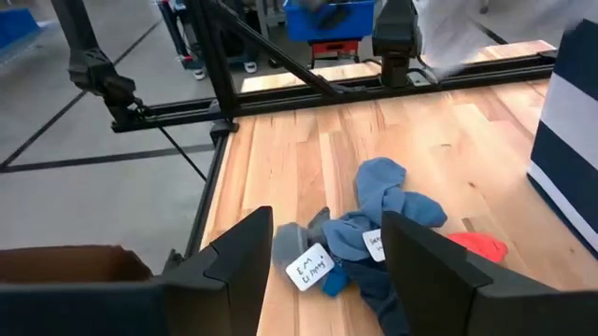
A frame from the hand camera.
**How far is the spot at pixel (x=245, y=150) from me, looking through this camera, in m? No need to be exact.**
0.58

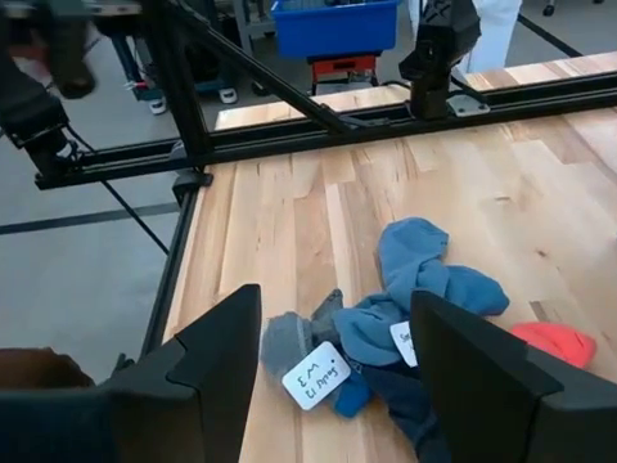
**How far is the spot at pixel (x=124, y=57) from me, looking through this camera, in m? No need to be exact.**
2.58

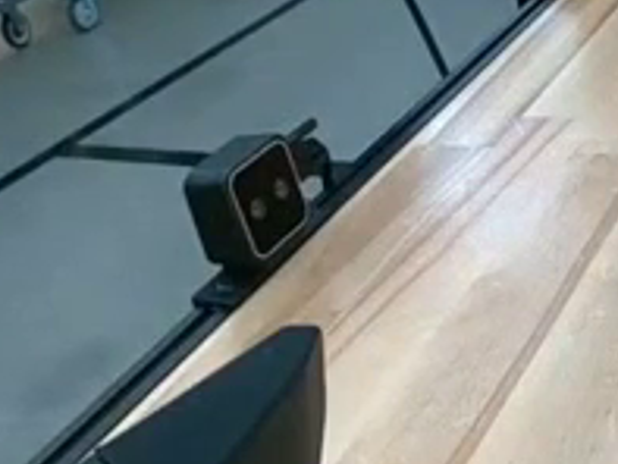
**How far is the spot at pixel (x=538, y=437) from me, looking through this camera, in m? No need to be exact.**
0.33

